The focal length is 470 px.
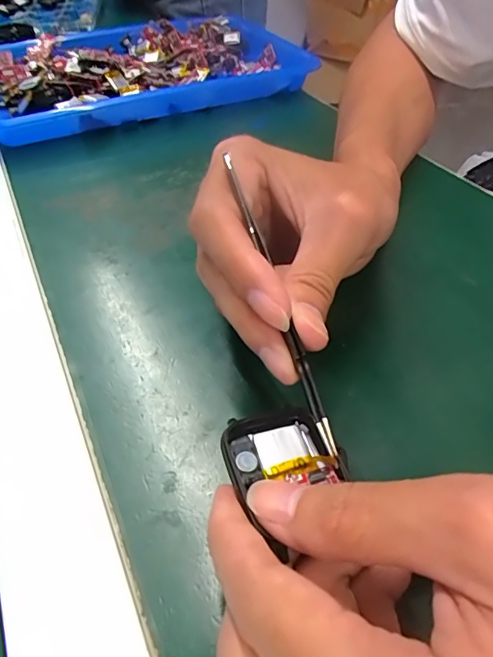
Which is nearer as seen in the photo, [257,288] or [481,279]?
[257,288]

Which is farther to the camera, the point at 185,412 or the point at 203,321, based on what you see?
the point at 203,321

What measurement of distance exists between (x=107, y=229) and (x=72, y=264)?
0.131 ft

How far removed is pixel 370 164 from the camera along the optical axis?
0.23 meters

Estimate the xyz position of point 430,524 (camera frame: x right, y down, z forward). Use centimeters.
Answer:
(4.2, 4.5, 10.8)

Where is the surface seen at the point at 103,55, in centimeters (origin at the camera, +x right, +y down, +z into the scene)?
(-15.4, -29.3, 49.6)

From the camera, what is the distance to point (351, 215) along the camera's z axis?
0.18m

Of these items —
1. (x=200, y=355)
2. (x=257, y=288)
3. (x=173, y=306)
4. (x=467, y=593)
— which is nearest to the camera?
(x=467, y=593)

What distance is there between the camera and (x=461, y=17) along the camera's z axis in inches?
11.83

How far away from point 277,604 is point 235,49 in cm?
57.0

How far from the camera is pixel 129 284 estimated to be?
0.28 m

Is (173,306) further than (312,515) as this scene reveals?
Yes

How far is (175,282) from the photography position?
0.27m

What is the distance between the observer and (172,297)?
0.870 feet

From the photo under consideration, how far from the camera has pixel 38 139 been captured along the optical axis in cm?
40.7

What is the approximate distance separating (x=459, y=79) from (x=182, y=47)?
1.076 feet

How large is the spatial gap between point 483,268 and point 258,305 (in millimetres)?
176

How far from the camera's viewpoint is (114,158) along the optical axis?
39.0 cm

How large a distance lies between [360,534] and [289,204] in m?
0.13

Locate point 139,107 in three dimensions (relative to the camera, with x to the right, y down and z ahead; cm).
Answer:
(-9.5, -19.7, 41.2)

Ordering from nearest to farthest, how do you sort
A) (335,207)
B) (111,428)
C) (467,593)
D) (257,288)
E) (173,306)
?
(467,593)
(257,288)
(335,207)
(111,428)
(173,306)

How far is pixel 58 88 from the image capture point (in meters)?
0.44

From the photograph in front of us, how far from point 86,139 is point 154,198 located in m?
0.14
